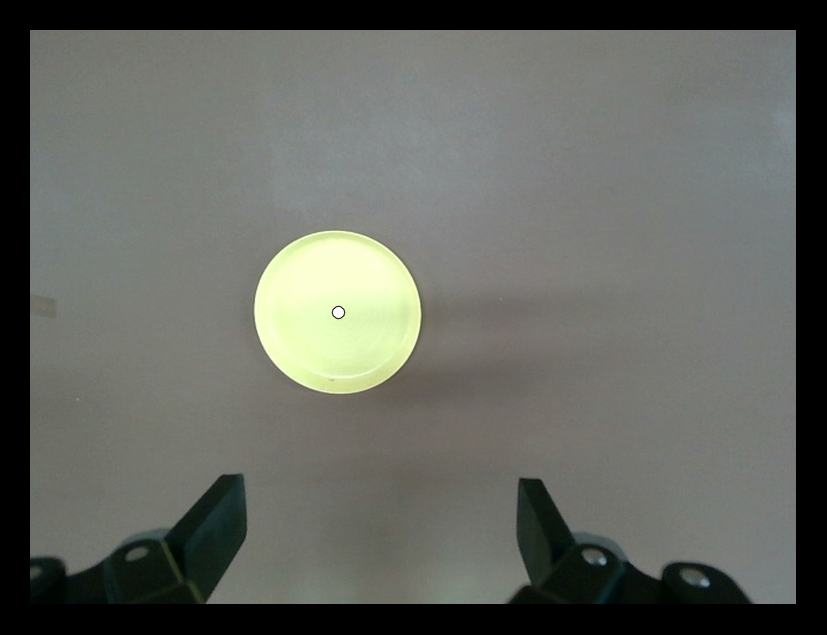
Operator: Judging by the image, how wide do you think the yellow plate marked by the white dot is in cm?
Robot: 18.8cm.
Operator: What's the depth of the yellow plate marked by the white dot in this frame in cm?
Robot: 53.1cm.
